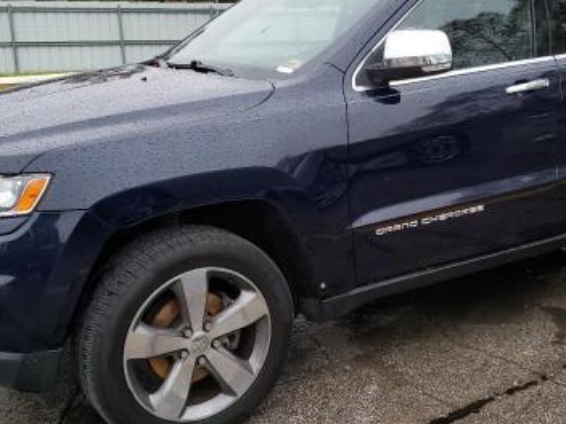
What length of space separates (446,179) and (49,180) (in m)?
1.54

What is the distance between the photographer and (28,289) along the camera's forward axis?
2.52 metres

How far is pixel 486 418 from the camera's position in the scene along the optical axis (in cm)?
293

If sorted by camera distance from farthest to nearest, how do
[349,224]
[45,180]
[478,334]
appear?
[478,334] > [349,224] > [45,180]

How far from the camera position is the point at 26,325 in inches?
101

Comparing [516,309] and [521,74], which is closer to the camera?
[521,74]

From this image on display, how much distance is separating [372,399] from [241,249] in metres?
0.87

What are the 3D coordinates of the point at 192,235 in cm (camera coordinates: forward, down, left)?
(274, 8, 32)

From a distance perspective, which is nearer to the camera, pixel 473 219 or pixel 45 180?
pixel 45 180

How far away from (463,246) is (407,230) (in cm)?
34

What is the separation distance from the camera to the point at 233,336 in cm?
297

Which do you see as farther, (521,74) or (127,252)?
(521,74)

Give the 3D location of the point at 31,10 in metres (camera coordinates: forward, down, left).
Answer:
(22.50, -5.79, 7.18)

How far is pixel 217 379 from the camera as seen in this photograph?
9.49ft

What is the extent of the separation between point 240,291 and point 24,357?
75cm

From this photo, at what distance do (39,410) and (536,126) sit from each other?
2404 millimetres

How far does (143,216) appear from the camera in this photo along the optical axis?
264 cm

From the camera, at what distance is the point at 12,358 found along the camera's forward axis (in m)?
2.60

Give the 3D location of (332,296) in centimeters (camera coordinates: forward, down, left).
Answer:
(306, 33, -20)

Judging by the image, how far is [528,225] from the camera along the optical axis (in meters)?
3.44

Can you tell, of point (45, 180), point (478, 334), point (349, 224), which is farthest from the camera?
point (478, 334)

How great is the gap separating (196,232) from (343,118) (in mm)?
699

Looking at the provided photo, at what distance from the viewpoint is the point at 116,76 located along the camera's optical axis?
348cm
